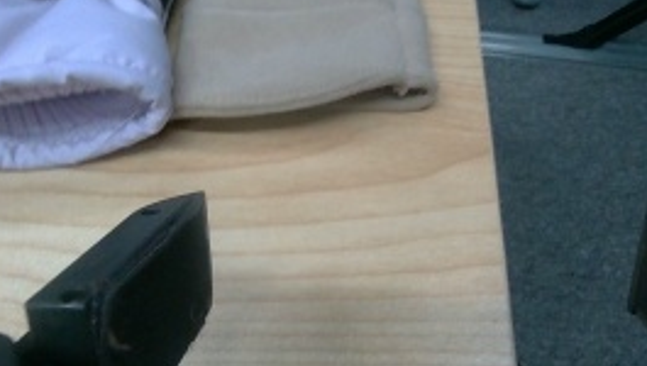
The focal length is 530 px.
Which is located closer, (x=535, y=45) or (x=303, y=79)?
(x=303, y=79)

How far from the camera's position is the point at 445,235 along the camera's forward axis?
14.0 cm

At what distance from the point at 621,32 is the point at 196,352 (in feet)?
4.275

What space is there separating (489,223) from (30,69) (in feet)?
0.416

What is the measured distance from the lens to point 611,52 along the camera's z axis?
121.3cm

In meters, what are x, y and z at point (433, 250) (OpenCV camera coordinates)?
(0.029, 0.018, 0.137)

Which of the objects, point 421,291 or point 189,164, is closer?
point 421,291

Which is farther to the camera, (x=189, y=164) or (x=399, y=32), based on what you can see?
(x=399, y=32)

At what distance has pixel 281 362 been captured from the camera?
118 mm

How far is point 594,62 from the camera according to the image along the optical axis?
1189 millimetres

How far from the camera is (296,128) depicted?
16.8 cm

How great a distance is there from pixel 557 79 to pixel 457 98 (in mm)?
1098

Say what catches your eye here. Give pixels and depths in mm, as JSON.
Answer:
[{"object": "floor", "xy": [633, 128], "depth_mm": 1044}]

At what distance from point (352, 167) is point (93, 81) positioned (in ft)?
0.240

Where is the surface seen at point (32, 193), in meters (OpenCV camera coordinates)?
(-0.080, 0.003, 0.154)

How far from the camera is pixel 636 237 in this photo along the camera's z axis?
2.845 ft

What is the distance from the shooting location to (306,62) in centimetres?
18.0

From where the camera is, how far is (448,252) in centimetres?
13.6
